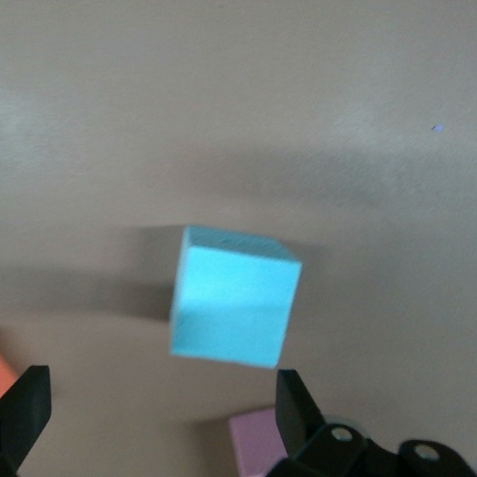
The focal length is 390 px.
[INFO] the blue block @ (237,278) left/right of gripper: right
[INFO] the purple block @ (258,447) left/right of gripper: right
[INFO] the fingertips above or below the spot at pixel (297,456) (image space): above
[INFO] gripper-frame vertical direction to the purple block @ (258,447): down
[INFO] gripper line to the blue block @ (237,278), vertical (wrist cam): 41 millimeters up
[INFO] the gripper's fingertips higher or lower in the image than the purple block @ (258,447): higher
